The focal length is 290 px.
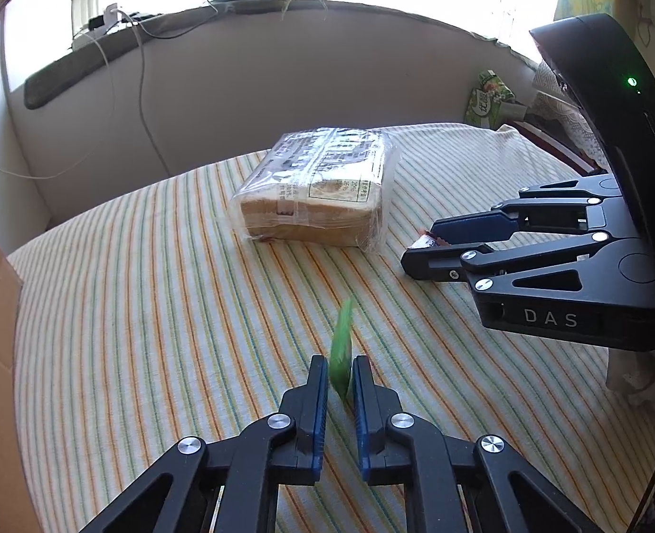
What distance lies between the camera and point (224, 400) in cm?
11.2

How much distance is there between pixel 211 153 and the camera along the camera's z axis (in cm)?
54.4

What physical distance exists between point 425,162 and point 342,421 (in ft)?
0.770

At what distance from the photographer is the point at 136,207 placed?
0.659ft

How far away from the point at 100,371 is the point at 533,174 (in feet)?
1.438

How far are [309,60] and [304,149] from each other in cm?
46.3

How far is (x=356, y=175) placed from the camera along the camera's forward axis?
0.161m

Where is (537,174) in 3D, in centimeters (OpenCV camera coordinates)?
(25.7, -12.1, 28.1)

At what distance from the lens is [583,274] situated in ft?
0.225

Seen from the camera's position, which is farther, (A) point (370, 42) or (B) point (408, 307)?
(A) point (370, 42)

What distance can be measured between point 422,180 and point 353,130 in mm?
73

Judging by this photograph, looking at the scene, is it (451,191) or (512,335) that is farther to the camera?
(451,191)

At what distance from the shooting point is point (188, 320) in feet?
0.451

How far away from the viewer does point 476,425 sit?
0.341 ft

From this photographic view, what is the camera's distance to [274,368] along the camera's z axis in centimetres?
12.4

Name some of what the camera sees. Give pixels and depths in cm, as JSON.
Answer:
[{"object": "green snack bag", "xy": [486, 101], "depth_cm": 69.3}, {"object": "small green snack packet", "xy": [343, 339], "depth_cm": 10.9}]

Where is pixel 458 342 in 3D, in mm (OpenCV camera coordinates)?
(67, 38, 135)

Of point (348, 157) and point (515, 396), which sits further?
point (348, 157)
